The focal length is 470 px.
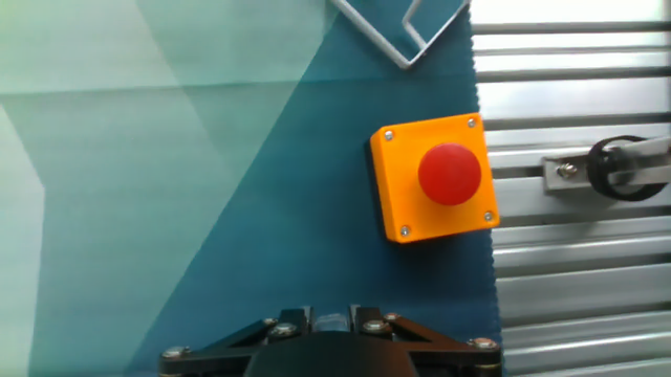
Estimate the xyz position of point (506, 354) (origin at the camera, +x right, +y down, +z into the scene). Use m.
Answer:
(0.134, 0.136, 0.379)

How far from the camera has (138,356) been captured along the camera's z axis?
34.6 cm

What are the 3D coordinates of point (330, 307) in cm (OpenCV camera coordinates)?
(-0.6, 9.5, 36.5)

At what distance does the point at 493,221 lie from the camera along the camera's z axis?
0.319 metres

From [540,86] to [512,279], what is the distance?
161 millimetres

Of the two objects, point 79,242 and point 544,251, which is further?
point 544,251

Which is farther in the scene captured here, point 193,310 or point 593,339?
point 593,339

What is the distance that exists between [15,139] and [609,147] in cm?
44.2

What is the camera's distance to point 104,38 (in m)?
0.359

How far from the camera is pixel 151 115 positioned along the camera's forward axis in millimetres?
360

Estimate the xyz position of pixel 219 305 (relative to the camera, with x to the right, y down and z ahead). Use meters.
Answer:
(-0.089, 0.091, 0.356)

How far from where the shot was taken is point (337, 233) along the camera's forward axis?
14.54 inches

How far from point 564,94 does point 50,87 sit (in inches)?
15.96

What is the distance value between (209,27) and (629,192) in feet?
1.129

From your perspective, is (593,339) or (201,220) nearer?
(201,220)

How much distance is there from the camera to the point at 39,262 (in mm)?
343

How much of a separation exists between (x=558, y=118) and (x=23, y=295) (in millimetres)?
435

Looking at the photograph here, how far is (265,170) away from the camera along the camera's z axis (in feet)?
1.202

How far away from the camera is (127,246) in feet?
1.152

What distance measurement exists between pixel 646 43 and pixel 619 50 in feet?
0.089

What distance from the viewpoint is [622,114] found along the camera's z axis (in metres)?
0.404
